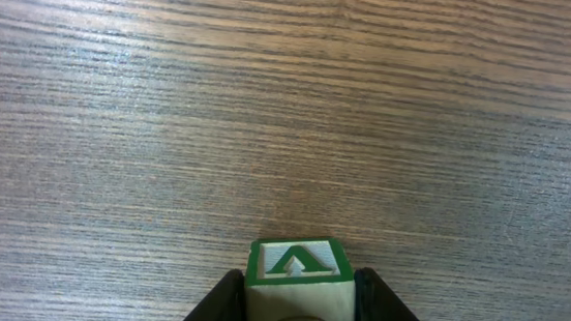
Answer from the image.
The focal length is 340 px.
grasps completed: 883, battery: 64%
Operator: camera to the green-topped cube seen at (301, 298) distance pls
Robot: 8.5 centimetres
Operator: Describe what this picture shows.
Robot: A close view of a brown wood-grain surface, with a small block-like object that is pale with a green-edged top held between dark gripper fingers at the bottom of the picture.
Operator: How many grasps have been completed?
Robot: 883 grasps have been completed.
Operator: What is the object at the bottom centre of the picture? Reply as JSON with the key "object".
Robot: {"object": "a small block-like item with a green-edged top marked with a green arrow-like shape"}
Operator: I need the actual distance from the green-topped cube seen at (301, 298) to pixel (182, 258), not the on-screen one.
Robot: 5.1 centimetres
